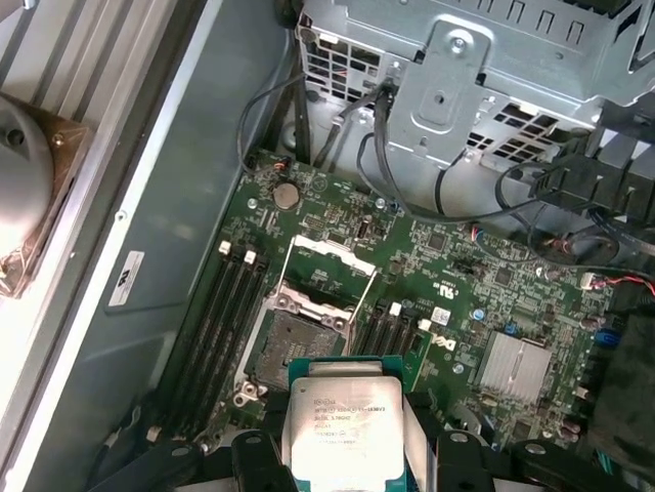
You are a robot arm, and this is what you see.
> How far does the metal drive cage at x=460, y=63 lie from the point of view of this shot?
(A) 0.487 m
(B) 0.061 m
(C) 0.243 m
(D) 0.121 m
(C)
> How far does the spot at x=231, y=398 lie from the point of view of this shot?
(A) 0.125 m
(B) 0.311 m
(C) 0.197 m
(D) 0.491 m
(B)
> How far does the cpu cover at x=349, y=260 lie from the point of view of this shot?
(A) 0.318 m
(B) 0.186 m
(A)
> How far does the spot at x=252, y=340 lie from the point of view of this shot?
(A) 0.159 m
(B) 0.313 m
(B)
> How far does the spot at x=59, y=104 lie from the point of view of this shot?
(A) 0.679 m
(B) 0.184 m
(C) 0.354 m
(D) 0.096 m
(C)
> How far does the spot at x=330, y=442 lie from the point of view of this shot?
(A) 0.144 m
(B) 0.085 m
(A)
